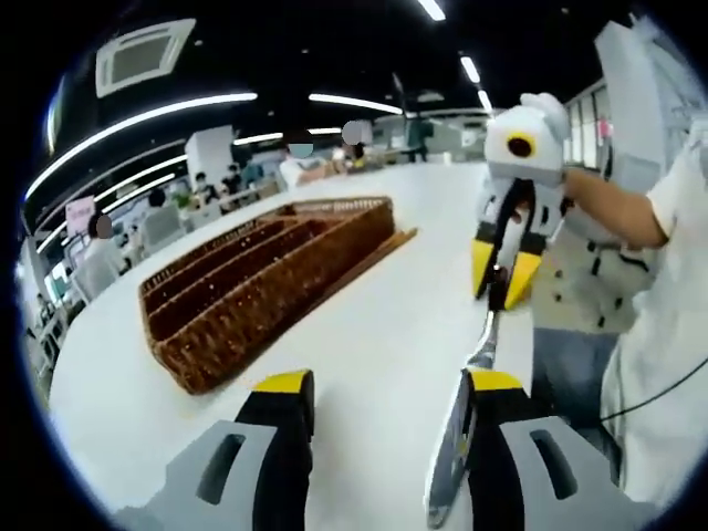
Seen from the camera, the metal utensil near (x=444, y=448) lies at a depth of 8.7 centimetres.
Comparing how far the brown wicker tray near (x=249, y=333) and point (x=184, y=334) are from the camera, the farther is the brown wicker tray near (x=249, y=333).
Checking the white table near (x=365, y=322) against point (x=468, y=178), the farther from the camera turns out to be point (x=468, y=178).
Of the pair point (x=364, y=441) and point (x=196, y=148), the one farther out is point (x=196, y=148).
